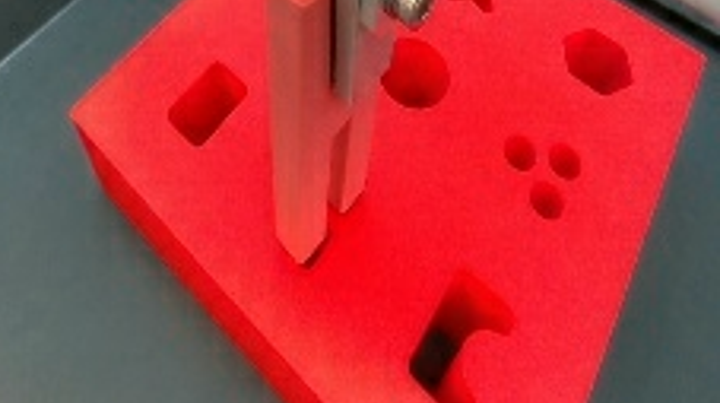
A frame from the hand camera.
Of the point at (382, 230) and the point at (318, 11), the point at (318, 11) is higher.
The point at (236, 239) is 50 mm above the tabletop.
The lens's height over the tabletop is 233 mm.
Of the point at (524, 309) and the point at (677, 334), the point at (677, 334) is lower.
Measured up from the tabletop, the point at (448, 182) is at 50 mm.
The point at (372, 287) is 50 mm above the tabletop.
